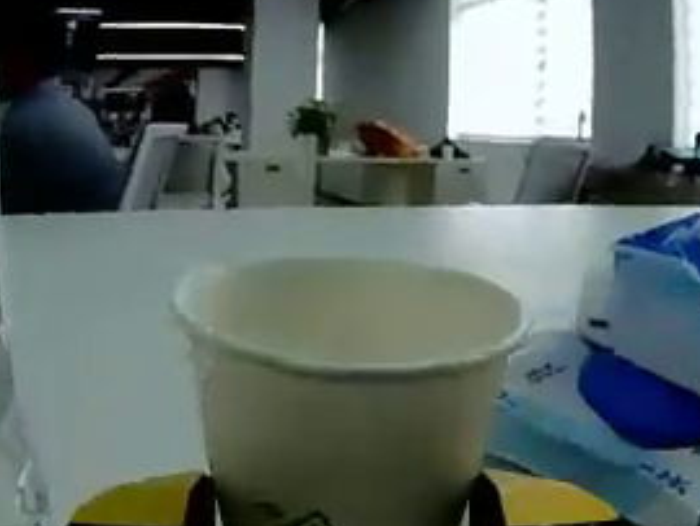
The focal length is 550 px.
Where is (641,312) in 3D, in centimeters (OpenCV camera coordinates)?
(13.6, 2.5, 23.2)

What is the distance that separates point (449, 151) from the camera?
3.45m

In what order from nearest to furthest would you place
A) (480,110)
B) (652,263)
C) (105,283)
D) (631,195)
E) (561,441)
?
(561,441) < (652,263) < (105,283) < (631,195) < (480,110)

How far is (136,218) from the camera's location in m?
0.74

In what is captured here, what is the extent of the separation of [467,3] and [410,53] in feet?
3.20

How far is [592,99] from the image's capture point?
2.98 metres

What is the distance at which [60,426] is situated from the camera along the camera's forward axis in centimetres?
20.1

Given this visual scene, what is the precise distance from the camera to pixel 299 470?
0.09 m

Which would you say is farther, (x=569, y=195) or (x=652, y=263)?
(x=569, y=195)

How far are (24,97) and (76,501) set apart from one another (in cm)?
133.6

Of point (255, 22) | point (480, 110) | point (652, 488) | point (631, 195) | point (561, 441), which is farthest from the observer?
point (255, 22)

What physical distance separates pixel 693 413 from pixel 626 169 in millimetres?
2549

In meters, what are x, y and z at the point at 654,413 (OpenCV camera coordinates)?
(0.124, 0.064, 0.196)

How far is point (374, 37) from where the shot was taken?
5.65m

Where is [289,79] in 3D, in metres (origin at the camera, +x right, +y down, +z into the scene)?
(-0.659, -1.959, 5.632)

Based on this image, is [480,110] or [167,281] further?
[480,110]

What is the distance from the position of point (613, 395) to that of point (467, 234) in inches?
19.62

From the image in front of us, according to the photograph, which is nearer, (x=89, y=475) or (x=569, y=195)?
(x=89, y=475)

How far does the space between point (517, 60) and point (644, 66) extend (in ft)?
4.31

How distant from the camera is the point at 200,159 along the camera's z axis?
2476mm

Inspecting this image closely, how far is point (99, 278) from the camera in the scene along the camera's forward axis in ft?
1.41

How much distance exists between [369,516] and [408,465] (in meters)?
0.01

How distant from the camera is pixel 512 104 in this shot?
382.6cm
